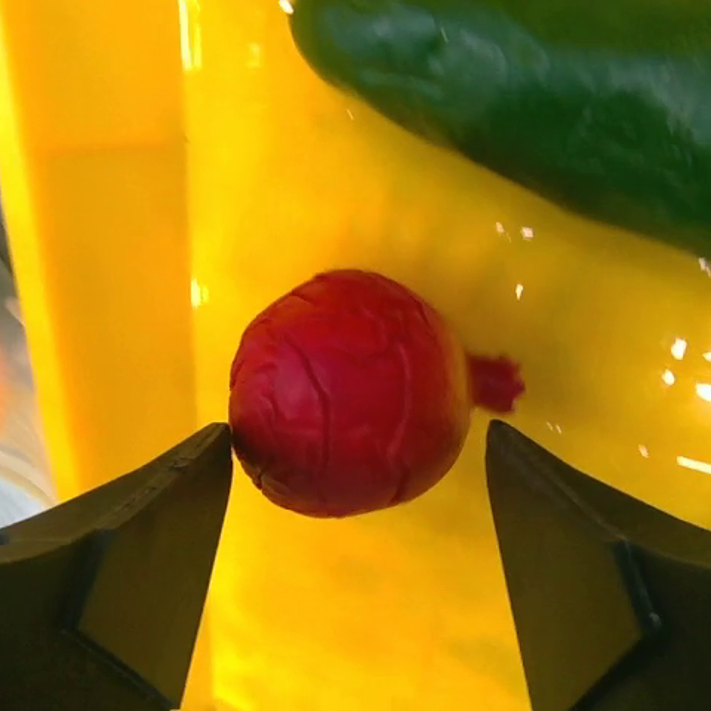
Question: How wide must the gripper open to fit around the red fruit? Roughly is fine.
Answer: roughly 6 cm

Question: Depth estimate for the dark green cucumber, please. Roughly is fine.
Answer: roughly 10 cm

